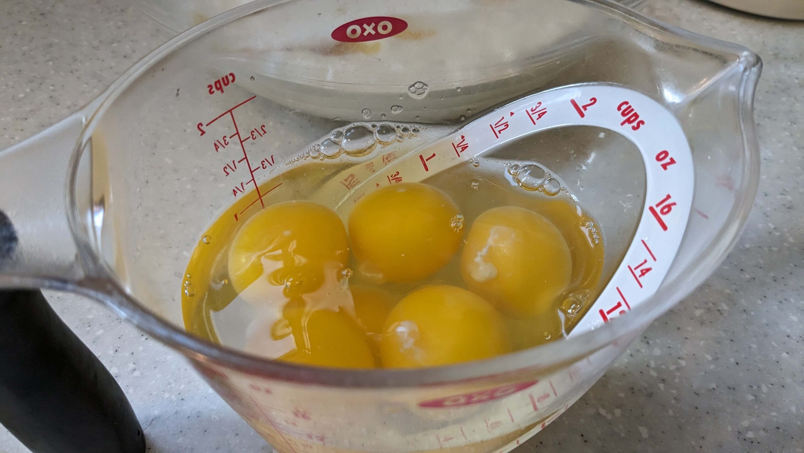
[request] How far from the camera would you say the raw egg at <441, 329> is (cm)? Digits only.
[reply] 21.9
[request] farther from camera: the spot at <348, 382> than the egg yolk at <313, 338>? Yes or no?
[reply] No
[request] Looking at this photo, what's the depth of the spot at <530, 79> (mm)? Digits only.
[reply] 284
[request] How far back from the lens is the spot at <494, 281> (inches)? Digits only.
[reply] 9.8
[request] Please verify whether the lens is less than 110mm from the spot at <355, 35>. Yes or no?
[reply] No
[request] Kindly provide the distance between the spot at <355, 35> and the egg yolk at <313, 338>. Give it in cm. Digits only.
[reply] 11.6
